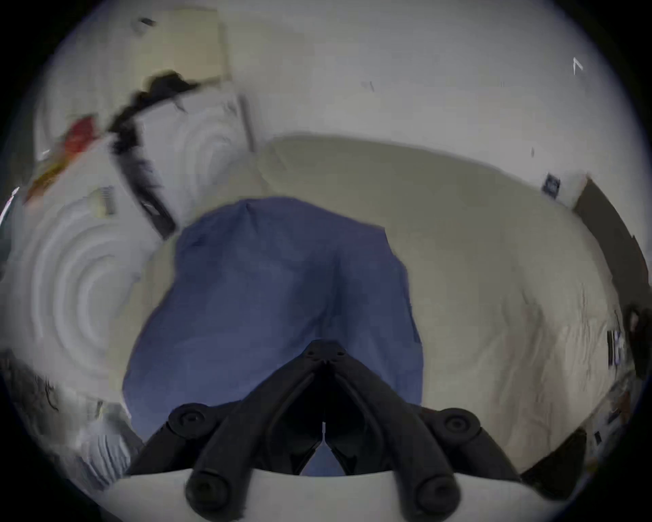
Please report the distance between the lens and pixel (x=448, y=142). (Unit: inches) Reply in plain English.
27.5 inches.
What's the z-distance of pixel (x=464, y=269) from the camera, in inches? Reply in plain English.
Roughly 11.6 inches from the viewpoint.
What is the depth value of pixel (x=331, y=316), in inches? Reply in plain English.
Roughly 10.4 inches from the viewpoint.
